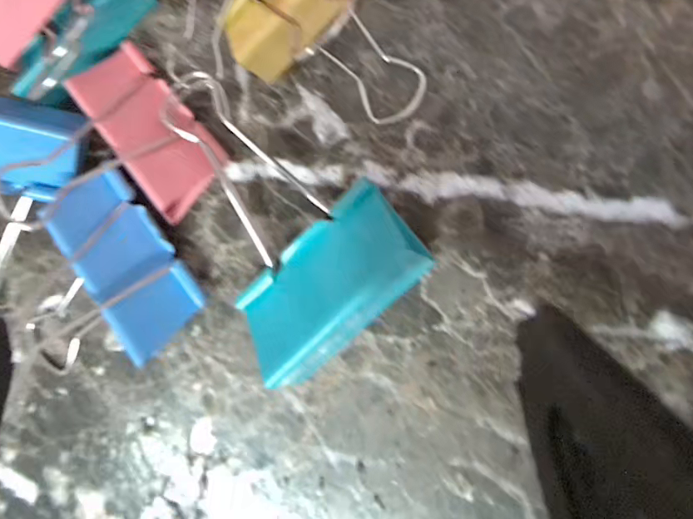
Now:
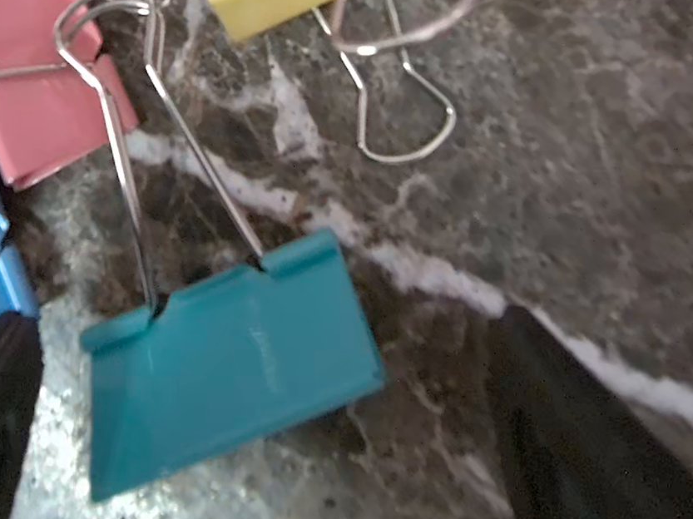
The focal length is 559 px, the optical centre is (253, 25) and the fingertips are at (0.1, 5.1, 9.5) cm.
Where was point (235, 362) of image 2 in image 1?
[328, 278]
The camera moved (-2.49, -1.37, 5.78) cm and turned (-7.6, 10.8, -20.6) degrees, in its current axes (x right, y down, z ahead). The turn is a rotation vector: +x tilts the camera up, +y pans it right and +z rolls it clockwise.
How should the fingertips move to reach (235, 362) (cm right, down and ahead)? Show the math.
Match in image 1: (328, 278)
Lens distortion: small
Corrected for the turn = (328, 278) rotated by (7.6, -10.8, 20.6) degrees = (146, 187)
Parallax in y = 187 - 362 = -175 px
Pixels from centre = 187 - 25 = 162 px
Depth = (focal length * move down - pixels from centre * move ahead) / parallax = (559 * (-1.37) - 162 * 5.78) / (-175) = (-765.83 - 936.36) / (-175) = -1702.19 / (-175) = 9.7 cm
Right of the camera ~ -0.3 cm
Down from the camera ~ 5.5 cm
Offset = (right, down, depth) - fingertips = (-0.3, 5.5, 9.7) - (0.1, 5.1, 9.5) = (-0.4, 0.4, 0.2) cm
Between the fingers? yes
